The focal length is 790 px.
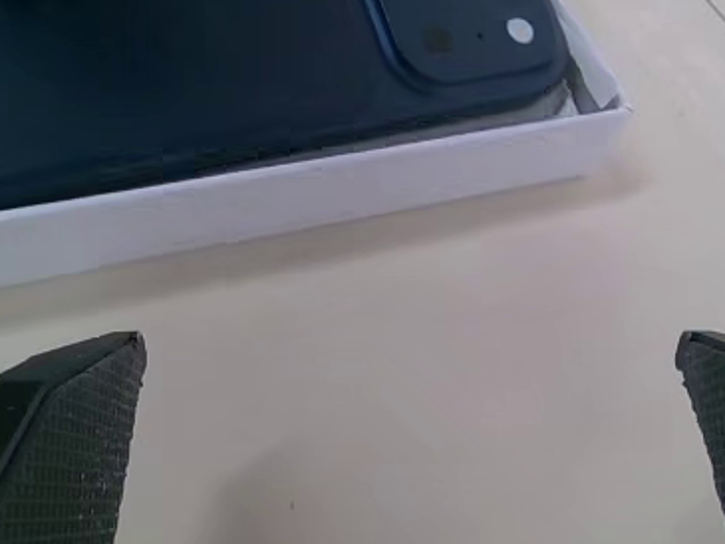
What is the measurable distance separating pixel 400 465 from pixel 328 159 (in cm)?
6.2

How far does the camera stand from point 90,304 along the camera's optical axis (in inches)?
6.04

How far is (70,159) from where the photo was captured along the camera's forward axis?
0.458 feet

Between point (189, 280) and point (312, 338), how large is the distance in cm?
2.8

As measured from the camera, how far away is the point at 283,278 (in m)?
0.168

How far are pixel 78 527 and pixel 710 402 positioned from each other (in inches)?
2.90

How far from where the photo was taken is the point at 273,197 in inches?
6.28

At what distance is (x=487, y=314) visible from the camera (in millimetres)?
173

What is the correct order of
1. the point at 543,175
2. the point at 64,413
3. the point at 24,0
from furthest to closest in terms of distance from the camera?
the point at 543,175, the point at 24,0, the point at 64,413

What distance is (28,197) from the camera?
13.7 cm

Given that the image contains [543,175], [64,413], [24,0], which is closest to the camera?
[64,413]

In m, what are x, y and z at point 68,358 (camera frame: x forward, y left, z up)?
(0.083, 0.032, -0.009)

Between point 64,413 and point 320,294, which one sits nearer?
point 64,413

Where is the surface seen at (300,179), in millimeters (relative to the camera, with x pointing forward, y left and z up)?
(158, 12, 18)

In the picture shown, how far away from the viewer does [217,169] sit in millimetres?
154

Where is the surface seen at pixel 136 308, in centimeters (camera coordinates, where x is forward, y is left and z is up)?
(15.5, 4.5, -0.7)

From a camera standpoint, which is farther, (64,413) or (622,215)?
(622,215)

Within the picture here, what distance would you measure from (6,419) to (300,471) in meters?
0.079

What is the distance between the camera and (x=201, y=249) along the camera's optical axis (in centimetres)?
16.7

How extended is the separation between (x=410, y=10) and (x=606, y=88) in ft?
0.172

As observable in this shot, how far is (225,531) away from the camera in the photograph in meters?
0.130

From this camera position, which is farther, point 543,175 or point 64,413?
point 543,175

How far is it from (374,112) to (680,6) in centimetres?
15.1
